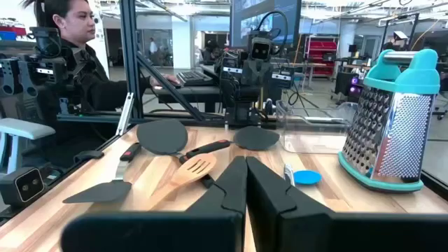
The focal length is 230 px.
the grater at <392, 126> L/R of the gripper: Right
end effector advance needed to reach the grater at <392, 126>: 27.7 centimetres
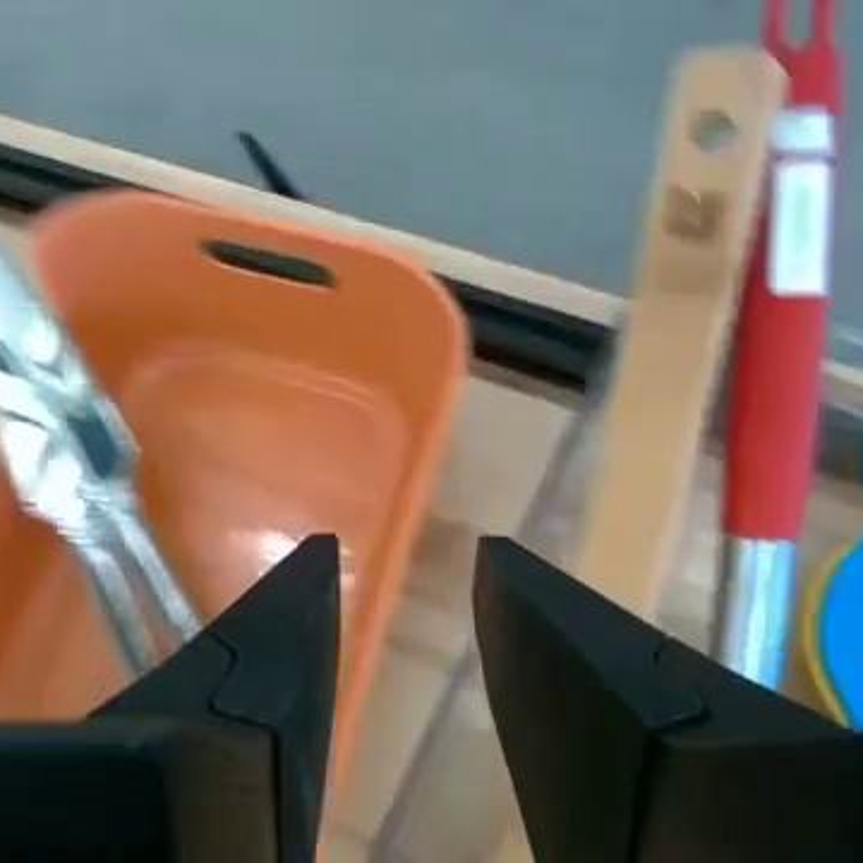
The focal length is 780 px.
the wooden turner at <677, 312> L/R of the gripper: Right
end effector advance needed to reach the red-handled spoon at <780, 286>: 8.0 centimetres
